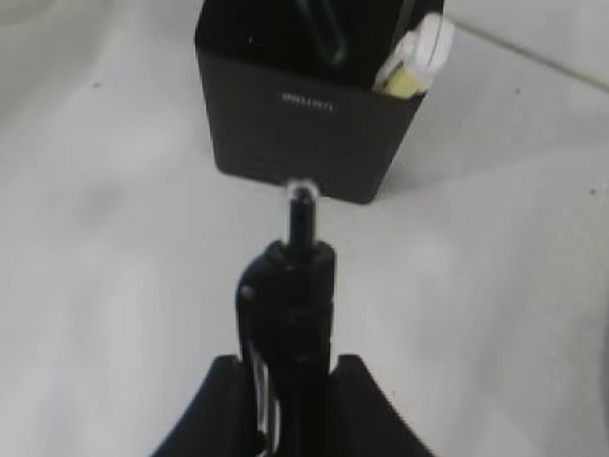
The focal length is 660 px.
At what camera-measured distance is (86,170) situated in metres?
0.300

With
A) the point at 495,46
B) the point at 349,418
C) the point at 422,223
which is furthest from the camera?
the point at 495,46

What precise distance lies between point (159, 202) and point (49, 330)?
2.84 inches

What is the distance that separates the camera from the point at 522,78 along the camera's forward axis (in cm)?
32.3

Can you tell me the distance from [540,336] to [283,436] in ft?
0.678

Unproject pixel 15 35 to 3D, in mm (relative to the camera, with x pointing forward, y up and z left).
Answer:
(317, 92, 138)

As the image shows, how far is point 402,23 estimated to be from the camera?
26.3cm

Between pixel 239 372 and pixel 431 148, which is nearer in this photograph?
pixel 239 372

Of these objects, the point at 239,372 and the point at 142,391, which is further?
the point at 142,391

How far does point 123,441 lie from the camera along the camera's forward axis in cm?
26.8

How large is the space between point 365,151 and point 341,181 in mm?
35

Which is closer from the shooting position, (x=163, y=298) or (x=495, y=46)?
(x=163, y=298)

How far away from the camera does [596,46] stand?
329mm

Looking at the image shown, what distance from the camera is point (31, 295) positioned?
0.929 ft

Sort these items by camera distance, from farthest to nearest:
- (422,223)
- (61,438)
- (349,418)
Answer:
(422,223) > (61,438) > (349,418)

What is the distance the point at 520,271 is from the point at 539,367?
4.2 cm

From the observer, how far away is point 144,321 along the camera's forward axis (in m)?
0.282

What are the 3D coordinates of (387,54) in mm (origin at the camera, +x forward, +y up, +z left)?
(277, 72, -34)

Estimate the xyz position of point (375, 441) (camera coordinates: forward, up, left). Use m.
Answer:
(0.086, -0.028, -0.009)

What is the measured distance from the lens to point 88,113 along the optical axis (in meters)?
0.308

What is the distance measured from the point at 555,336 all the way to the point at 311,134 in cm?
14.1

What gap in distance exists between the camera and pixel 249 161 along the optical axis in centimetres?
28.0

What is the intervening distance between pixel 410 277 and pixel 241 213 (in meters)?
0.080
